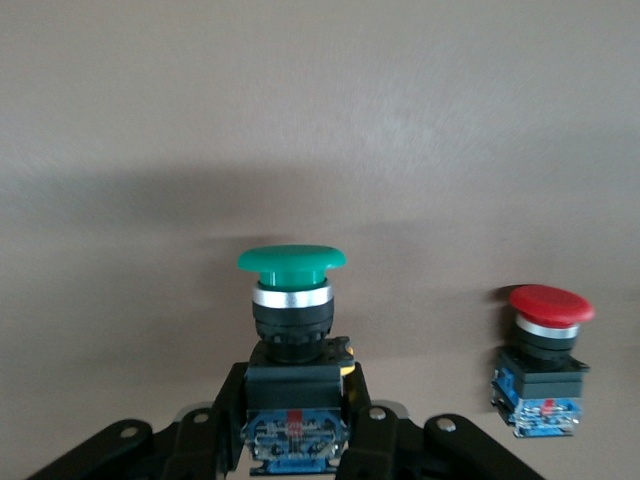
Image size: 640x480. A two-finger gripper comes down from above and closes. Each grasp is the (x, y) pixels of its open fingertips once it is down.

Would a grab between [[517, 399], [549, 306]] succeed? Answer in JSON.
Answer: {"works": false, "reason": "too_narrow"}

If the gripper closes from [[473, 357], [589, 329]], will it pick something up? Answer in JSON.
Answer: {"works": true}

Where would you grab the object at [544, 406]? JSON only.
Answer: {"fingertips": [[483, 355], [581, 353]]}

